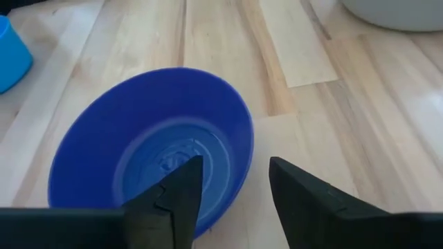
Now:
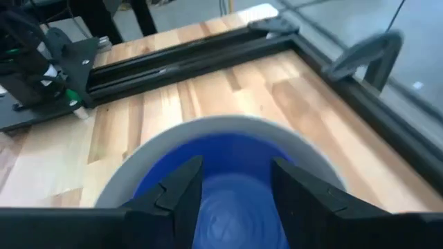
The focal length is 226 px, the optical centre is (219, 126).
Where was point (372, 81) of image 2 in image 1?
out of view
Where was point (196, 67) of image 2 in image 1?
out of view
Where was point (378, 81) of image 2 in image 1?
out of view
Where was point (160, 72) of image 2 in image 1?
out of view
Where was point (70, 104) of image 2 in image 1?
out of view
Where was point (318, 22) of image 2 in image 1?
out of view
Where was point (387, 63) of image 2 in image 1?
out of view
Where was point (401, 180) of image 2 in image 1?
out of view
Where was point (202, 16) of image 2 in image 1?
out of view
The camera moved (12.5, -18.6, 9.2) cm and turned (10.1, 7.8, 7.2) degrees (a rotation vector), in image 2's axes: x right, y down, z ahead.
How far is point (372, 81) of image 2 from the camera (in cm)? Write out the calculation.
In image 1: out of view, so can't triangulate
Depth by eye ≈ 28.0 cm
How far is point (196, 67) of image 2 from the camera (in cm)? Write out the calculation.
In image 1: out of view, so can't triangulate
Depth by eye ≈ 31.9 cm
